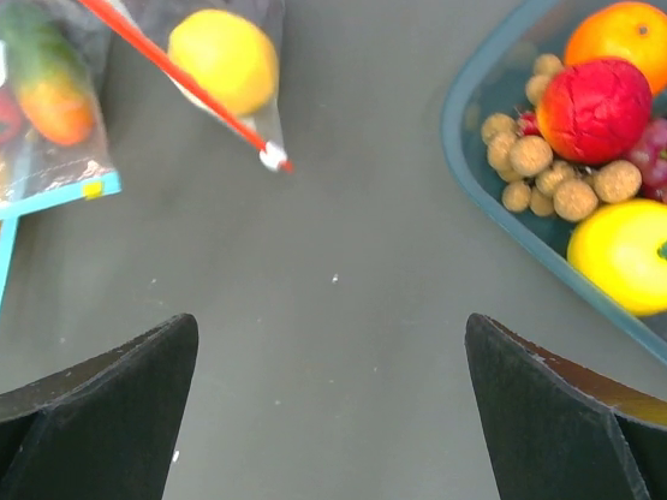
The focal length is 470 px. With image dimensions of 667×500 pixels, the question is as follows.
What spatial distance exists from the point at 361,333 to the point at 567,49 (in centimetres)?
27.0

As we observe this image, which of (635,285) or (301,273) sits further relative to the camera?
(301,273)

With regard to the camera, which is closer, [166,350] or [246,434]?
[166,350]

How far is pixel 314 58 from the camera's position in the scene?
0.439 meters

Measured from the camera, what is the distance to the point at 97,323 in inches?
15.75

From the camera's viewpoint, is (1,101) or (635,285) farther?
(1,101)

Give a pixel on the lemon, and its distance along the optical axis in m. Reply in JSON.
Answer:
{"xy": [222, 59], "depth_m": 0.329}

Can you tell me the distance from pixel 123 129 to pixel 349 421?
13.18 inches

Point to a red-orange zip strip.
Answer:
(150,47)

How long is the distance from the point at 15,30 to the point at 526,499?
0.470 m

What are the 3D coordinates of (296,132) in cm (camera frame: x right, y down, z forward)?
(-3.3, -10.4, 42.1)

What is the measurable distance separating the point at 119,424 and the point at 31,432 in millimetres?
29

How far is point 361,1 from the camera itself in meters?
0.448

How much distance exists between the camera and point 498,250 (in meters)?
0.369

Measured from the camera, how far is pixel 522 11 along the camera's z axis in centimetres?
33.5

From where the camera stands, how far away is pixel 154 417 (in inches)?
4.46

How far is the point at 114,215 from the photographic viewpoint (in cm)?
42.5

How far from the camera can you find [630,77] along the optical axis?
283 mm

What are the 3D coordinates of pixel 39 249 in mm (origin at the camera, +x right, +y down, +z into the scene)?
(-266, 0, 426)
